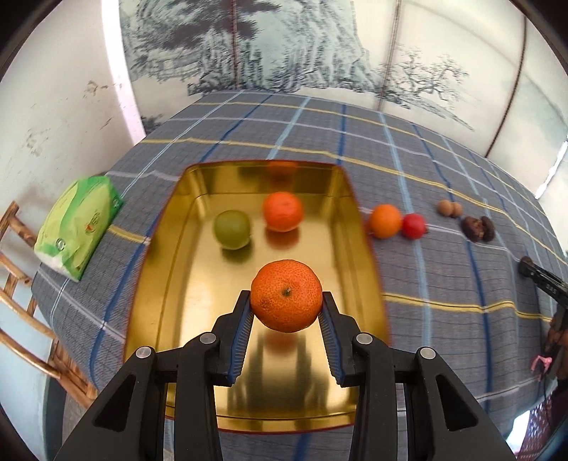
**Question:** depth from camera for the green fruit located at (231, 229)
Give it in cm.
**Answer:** 19 centimeters

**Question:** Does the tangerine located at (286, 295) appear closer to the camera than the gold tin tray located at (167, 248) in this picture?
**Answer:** Yes

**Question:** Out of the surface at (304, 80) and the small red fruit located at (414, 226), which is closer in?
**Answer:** The small red fruit located at (414, 226)

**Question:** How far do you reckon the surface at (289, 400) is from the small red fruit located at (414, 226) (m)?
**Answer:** 0.22 meters

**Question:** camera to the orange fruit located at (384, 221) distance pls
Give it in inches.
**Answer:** 8 inches

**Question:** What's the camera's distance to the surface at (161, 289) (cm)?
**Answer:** 17 centimeters

